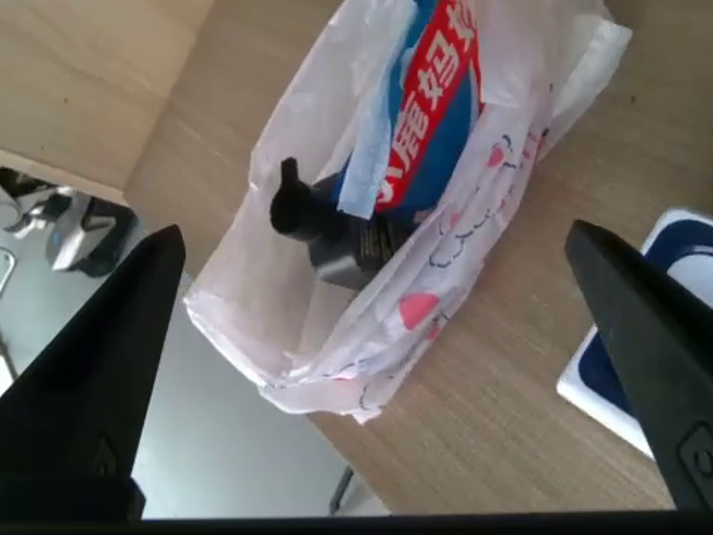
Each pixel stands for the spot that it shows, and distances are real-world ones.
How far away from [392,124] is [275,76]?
1.051 ft

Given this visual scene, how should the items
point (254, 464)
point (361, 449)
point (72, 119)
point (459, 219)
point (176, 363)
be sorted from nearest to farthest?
point (459, 219), point (361, 449), point (72, 119), point (254, 464), point (176, 363)

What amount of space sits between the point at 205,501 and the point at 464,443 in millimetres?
1367

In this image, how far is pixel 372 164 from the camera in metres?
0.25

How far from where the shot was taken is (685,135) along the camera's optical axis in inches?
12.00

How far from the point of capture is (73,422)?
0.235ft

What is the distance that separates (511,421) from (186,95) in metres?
0.55

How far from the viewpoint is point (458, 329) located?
0.35m

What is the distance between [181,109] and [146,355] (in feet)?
1.96

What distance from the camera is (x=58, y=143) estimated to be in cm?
57.6

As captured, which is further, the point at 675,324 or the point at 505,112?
the point at 505,112

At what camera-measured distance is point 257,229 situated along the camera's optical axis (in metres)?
0.43

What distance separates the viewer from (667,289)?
0.10 meters

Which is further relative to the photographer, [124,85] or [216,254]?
[124,85]

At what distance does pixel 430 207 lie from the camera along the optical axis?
0.32 meters

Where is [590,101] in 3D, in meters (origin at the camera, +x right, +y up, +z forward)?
(0.157, 0.112, 0.334)

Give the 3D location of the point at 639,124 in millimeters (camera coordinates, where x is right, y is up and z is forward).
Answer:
(183, 93, 321)

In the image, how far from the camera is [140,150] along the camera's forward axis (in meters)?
0.65

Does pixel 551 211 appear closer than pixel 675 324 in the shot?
No

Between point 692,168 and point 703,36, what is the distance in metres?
0.09

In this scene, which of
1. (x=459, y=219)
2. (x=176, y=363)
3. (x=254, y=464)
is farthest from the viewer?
(x=176, y=363)

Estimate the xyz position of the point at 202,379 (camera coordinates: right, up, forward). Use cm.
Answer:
(-50.2, -36.4, 156.2)

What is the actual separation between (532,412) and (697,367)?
0.816 feet
